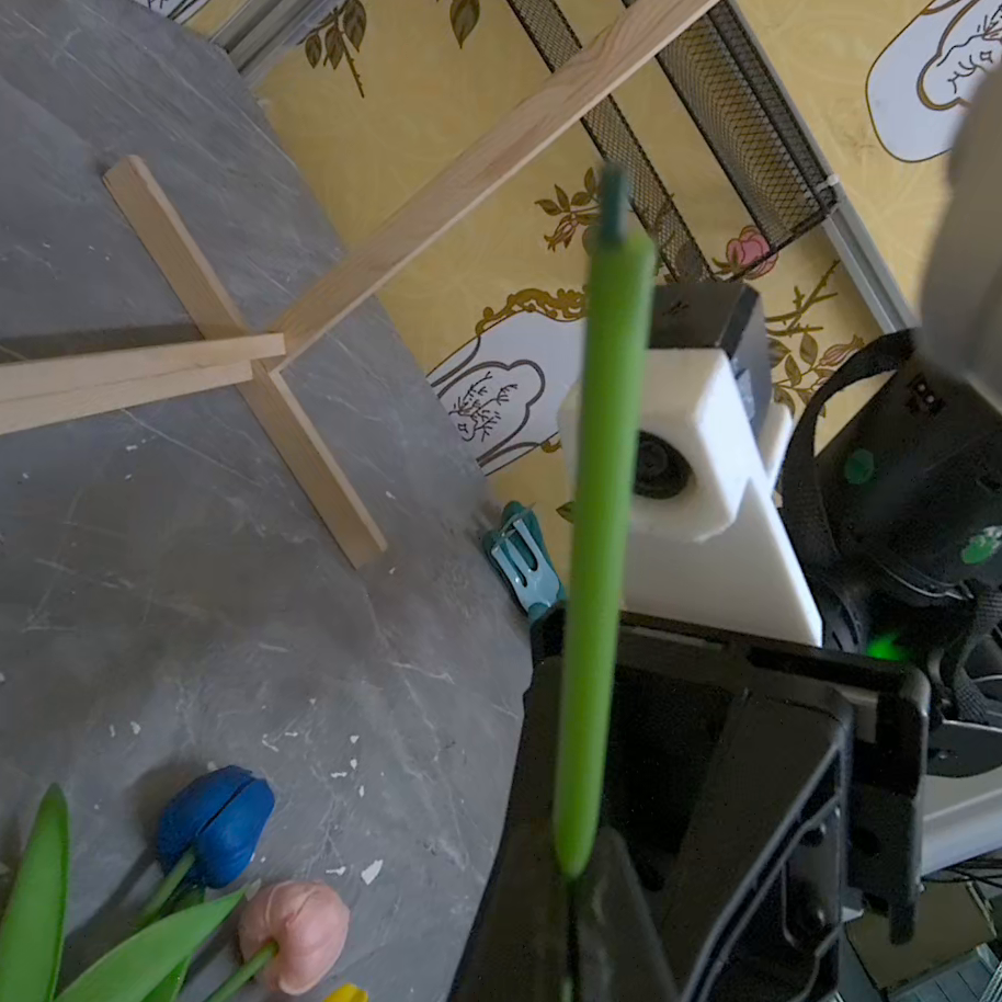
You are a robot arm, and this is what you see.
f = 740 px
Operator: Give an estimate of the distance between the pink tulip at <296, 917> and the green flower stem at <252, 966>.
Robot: Approximately 0.021 meters.
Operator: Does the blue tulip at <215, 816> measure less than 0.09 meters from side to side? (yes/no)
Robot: Yes.
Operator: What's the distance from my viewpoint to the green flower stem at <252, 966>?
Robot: I'd estimate 0.275 meters.
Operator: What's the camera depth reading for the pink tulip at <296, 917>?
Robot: The camera is 0.280 meters from the pink tulip at <296, 917>.
